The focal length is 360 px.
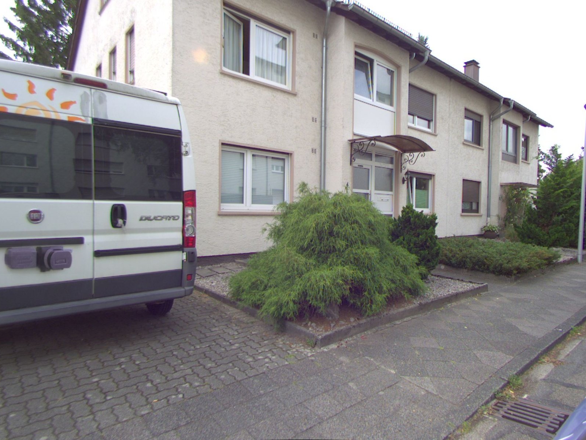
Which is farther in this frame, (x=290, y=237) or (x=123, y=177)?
(x=290, y=237)

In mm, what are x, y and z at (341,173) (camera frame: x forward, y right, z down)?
(8776, 1177, -1080)

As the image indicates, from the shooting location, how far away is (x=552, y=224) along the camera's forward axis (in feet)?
38.3

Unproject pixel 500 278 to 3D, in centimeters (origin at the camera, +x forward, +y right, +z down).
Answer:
(748, 435, 119)

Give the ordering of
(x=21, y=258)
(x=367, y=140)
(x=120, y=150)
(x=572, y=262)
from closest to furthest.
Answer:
(x=21, y=258) < (x=120, y=150) < (x=367, y=140) < (x=572, y=262)

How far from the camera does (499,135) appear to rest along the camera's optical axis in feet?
50.9

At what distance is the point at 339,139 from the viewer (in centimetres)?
874

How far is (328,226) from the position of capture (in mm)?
4550

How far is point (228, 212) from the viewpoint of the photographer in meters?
7.49

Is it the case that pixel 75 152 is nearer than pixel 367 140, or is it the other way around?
pixel 75 152

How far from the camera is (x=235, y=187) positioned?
791 centimetres

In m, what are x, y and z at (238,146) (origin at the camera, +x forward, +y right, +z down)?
(7.80, -1.14, -1.51)

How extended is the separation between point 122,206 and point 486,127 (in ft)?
52.1

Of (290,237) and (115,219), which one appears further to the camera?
(290,237)

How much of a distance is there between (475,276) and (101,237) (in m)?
6.98

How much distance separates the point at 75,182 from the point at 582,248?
12768mm

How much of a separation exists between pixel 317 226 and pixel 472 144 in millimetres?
12677

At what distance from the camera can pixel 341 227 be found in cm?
455

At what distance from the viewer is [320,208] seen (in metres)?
4.68

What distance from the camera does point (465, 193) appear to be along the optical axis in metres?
14.4

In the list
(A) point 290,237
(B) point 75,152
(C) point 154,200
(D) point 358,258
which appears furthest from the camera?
(A) point 290,237

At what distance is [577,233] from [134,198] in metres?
14.7

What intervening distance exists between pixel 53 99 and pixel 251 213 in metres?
4.88
